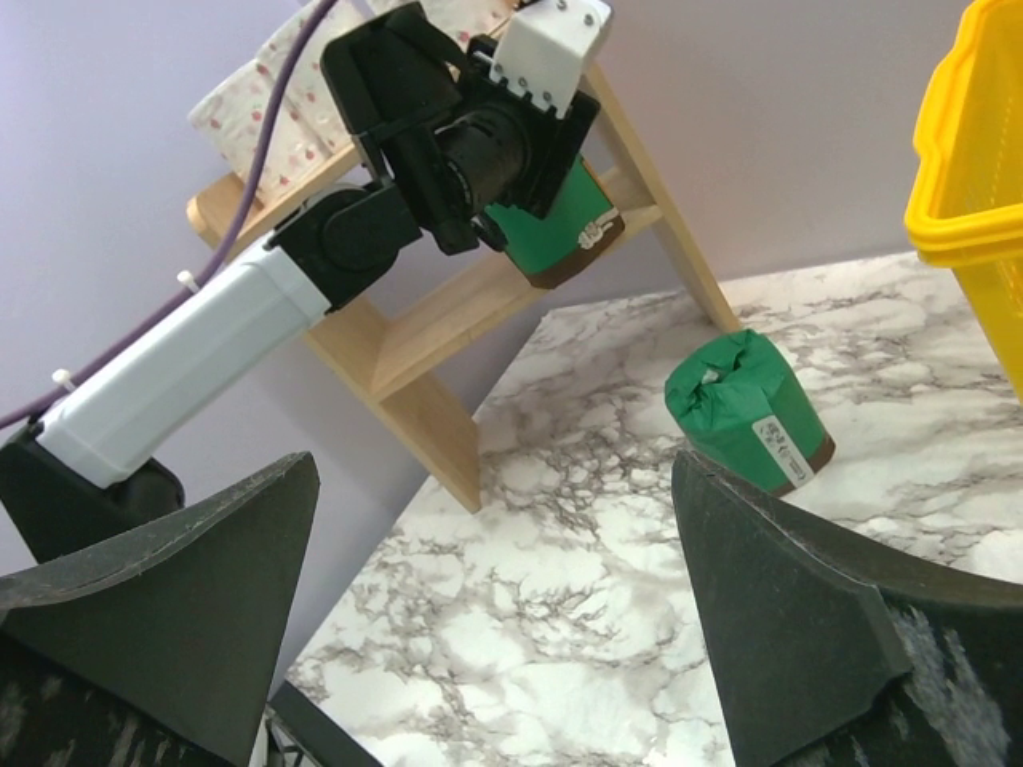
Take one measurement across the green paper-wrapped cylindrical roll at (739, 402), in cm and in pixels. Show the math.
Real span ≈ 14.5 cm
Opposite edges: (701, 349), (798, 484)
Apparent span = √((798 − 701)² + (484 − 349)²) = 166 px
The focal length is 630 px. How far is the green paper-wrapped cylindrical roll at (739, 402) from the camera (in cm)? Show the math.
Depth = focal length × real span ÷ apparent span = 630 × 14.5 ÷ 166 = 55.0 cm
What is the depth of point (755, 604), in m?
0.099
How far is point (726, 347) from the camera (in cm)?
56.6
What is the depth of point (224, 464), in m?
0.785
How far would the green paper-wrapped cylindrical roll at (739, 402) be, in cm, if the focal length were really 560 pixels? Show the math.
Depth = focal length × real span ÷ apparent span = 560 × 14.5 ÷ 166 = 48.9 cm
